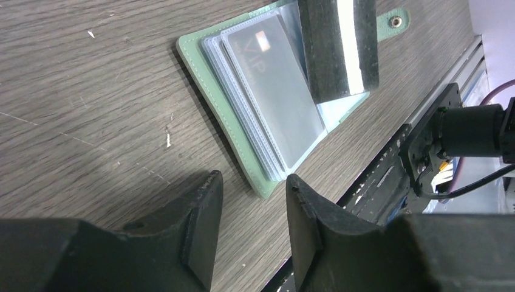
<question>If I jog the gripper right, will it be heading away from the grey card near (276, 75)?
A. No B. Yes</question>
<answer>A</answer>
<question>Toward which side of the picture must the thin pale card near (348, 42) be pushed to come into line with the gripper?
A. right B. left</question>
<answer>B</answer>
